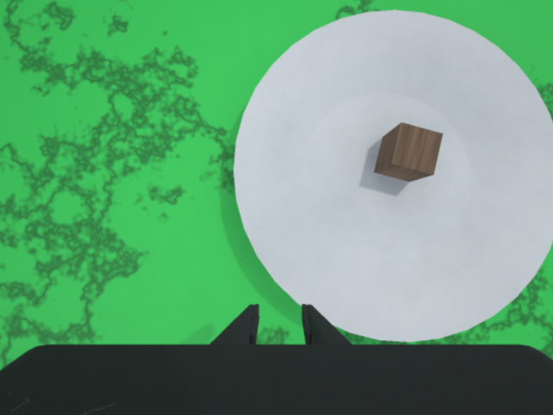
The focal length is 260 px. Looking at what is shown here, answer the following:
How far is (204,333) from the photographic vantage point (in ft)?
0.592

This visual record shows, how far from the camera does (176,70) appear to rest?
0.192 metres

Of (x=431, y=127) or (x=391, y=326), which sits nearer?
(x=391, y=326)

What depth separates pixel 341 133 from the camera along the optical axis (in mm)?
188

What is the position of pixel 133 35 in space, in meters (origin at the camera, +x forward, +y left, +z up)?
(0.193, 0.108, 0.130)

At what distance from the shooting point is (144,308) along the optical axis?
180mm

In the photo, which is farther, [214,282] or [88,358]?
[214,282]

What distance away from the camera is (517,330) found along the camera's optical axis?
0.187m

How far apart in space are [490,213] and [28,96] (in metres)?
0.346

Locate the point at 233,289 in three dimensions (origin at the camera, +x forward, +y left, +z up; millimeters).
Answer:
(183, 31, -59)

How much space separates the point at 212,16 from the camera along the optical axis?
196mm

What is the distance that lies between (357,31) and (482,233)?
0.546ft

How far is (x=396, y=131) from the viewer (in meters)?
0.166

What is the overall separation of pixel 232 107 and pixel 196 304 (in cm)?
14.6

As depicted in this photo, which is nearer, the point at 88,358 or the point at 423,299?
the point at 88,358

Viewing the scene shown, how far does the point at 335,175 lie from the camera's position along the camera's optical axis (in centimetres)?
18.6

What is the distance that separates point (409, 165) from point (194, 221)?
14.9 centimetres
